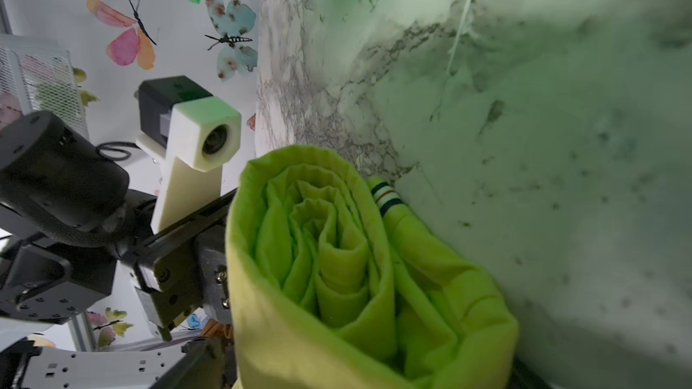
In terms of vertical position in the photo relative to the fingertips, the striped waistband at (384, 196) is further up.
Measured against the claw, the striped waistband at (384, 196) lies right.
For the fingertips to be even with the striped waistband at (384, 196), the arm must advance 6 centimeters.
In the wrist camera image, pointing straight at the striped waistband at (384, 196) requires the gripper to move up.
